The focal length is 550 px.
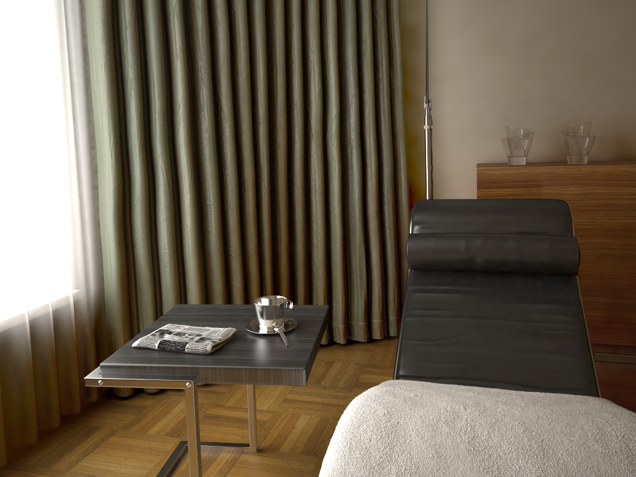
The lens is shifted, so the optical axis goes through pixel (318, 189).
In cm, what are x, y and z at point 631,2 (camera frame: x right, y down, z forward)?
(155, -92, 271)

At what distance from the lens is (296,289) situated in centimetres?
273

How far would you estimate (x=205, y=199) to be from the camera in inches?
93.5

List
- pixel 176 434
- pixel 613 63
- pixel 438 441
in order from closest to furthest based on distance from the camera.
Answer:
pixel 438 441
pixel 176 434
pixel 613 63

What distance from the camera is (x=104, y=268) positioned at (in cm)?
227

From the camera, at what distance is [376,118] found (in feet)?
9.29

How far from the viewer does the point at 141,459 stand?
72.8 inches

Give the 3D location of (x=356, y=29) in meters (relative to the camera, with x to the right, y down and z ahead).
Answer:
(0.19, -0.79, 2.70)

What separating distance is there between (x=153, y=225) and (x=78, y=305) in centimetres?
42

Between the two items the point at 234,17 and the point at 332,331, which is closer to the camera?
the point at 234,17

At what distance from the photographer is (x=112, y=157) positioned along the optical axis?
2183mm

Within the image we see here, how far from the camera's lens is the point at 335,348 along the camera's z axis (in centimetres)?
277

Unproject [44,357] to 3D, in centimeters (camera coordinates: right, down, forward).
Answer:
(-98, 61, 197)

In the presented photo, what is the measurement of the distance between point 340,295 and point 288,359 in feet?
4.70

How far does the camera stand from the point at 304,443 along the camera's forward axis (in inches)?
75.2

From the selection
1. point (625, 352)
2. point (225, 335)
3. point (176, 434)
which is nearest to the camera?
point (225, 335)

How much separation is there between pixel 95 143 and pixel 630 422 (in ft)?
6.63

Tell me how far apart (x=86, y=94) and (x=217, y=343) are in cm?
130

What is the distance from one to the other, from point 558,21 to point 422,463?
99.4 inches

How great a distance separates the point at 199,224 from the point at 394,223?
1.01m

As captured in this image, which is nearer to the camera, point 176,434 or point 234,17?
point 176,434

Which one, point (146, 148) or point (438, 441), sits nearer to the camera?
point (438, 441)

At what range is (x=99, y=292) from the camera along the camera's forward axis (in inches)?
89.4
